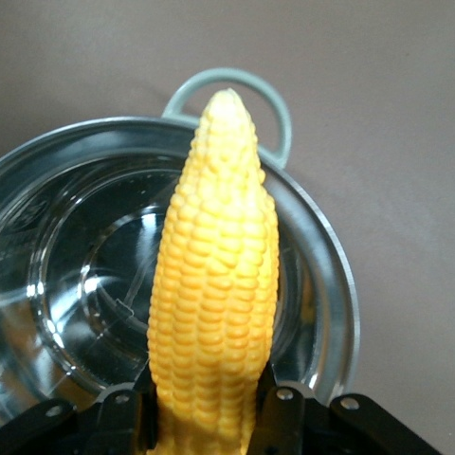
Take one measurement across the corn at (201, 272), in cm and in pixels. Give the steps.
Actual size ≈ 4.0 cm
Opposite edges: (157, 268), (276, 280)
Apparent size = sqrt((276 - 157)^2 + (280 - 268)^2) = 120 px
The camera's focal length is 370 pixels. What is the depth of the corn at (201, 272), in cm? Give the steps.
Distance from the camera = focal length * actual size / apparent size = 370 * 4.0 / 120 = 12.3 cm
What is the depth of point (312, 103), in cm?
31.5
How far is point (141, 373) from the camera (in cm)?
13.5
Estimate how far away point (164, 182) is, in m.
0.273
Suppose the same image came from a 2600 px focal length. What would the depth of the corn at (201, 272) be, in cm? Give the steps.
Distance from the camera = focal length * actual size / apparent size = 2600 * 4.0 / 120 = 86.7 cm
